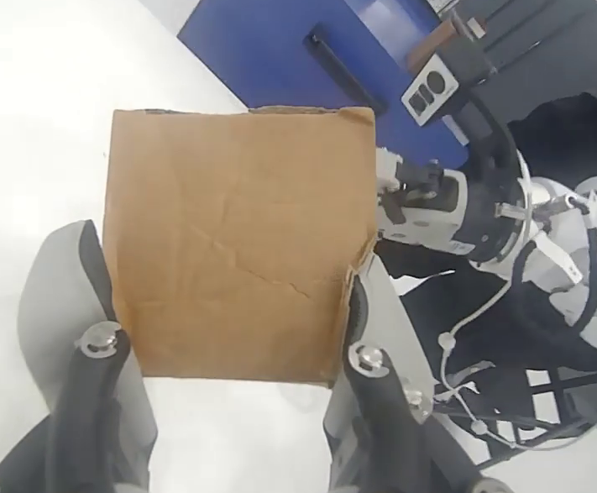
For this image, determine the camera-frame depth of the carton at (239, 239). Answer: 4.6 inches
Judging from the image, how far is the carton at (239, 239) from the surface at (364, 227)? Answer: 1.5 inches
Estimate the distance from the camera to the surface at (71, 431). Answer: 2.6 inches
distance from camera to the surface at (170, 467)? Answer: 9.8 inches
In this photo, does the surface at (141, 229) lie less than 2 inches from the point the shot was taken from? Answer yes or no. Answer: No
